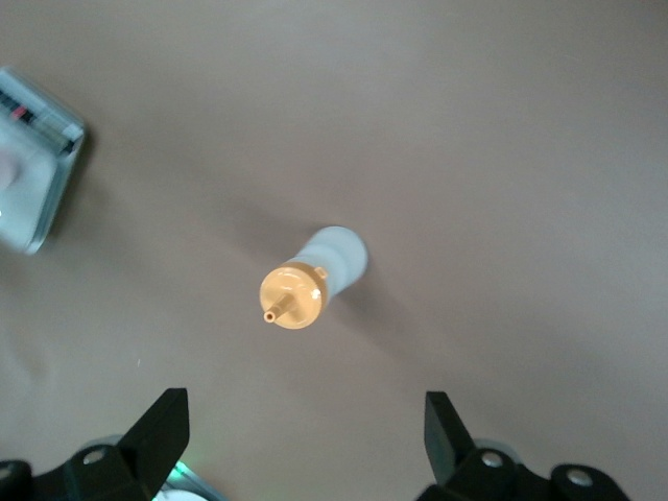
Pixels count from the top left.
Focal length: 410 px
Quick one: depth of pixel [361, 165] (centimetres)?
Looks like 44.2 centimetres.
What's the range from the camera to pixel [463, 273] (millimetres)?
It's about 438 millimetres away.
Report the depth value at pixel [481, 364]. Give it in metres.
It's about 0.454 metres away.
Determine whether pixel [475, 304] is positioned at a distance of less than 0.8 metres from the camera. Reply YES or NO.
YES.
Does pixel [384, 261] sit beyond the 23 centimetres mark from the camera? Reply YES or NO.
YES.
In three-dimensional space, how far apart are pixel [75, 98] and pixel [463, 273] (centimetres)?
approx 53.2 centimetres
